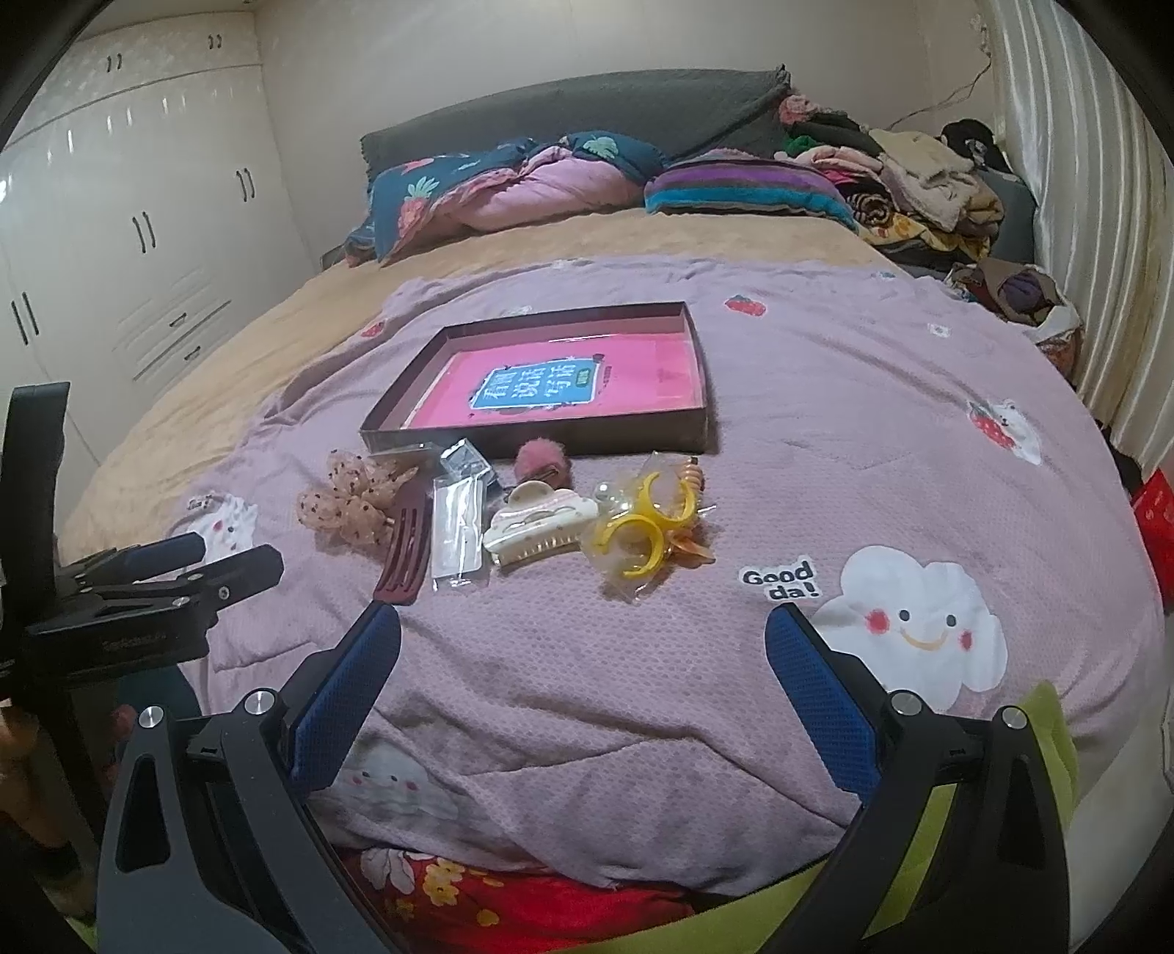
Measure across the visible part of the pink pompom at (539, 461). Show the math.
True size ≈ 3.8 cm
Opposite edges: (517, 457), (569, 467)
Apparent size = sqrt((569 - 517)^2 + (467 - 457)^2) = 53 px
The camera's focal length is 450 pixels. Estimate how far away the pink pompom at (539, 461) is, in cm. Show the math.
Distance from the camera = focal length * true size / apparent size = 450 * 3.8 / 53 = 32.3 cm
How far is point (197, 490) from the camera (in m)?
0.402
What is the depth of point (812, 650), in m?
0.088
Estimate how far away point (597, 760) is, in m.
0.204
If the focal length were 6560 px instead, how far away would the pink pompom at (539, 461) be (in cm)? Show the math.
Distance from the camera = focal length * true size / apparent size = 6560 * 3.8 / 53 = 470.3 cm
